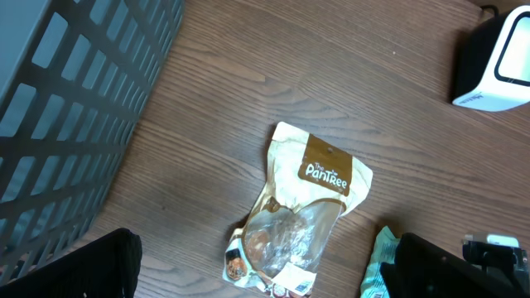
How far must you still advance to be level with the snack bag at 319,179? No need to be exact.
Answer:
About 21cm
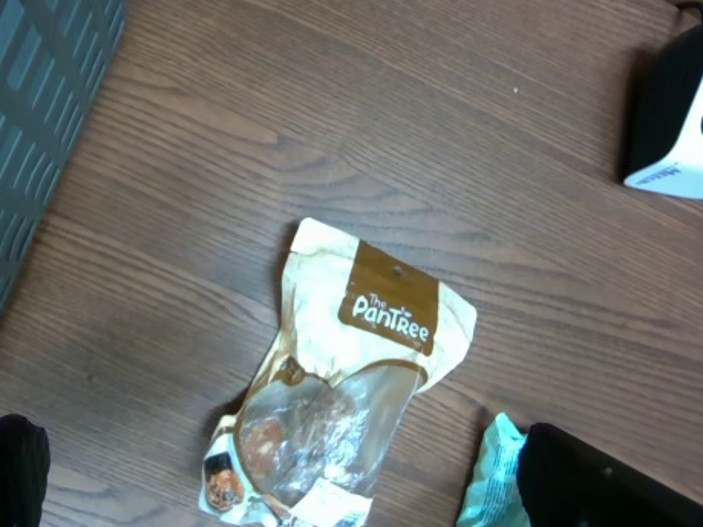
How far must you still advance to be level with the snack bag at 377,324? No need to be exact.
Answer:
About 21cm
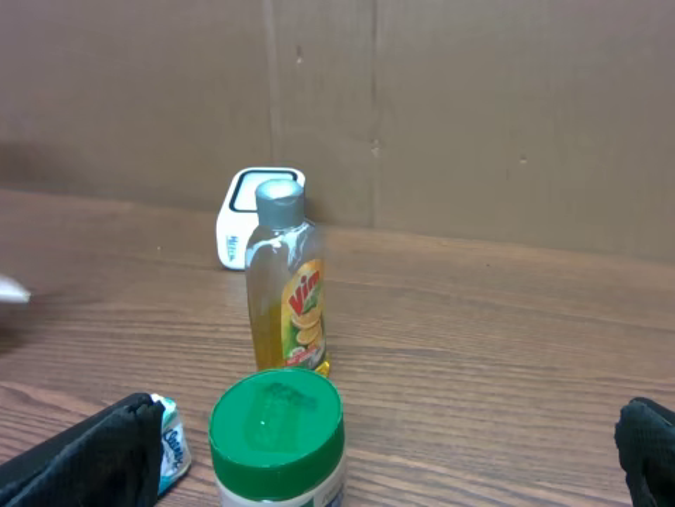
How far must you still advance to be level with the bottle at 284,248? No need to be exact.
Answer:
About 20cm
